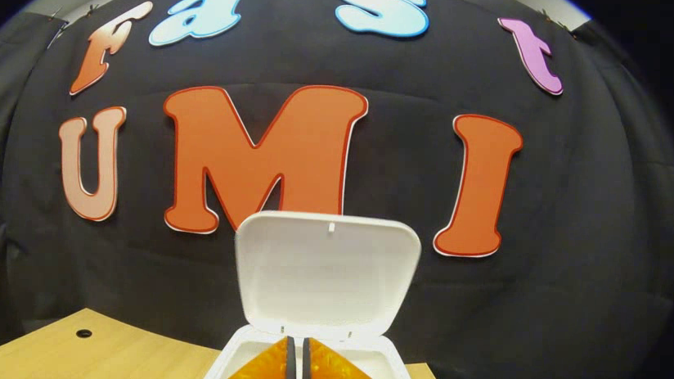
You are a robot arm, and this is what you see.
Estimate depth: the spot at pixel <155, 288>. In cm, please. 45.3 cm
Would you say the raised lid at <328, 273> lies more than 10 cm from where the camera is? yes
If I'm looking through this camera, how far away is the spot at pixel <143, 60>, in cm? 40.2 cm
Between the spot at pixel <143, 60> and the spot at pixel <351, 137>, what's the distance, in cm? 50.6 cm
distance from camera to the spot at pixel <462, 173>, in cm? 42.7 cm
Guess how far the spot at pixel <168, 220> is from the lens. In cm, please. 42.7 cm
